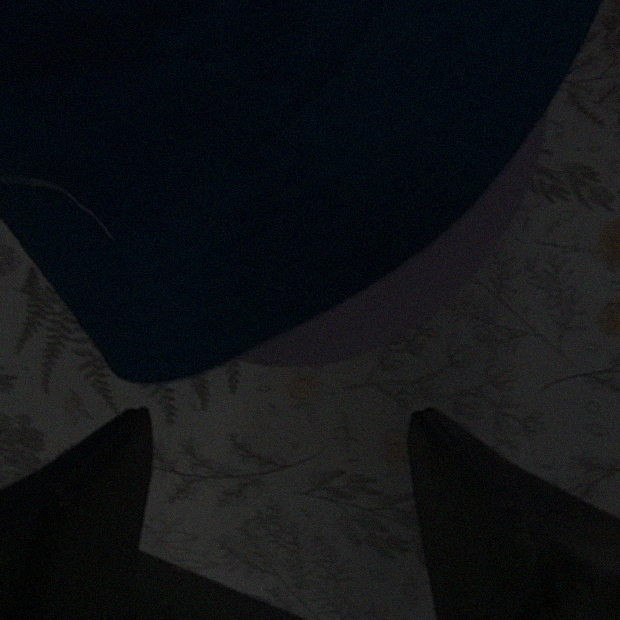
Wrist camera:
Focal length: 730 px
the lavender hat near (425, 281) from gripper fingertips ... 14 cm
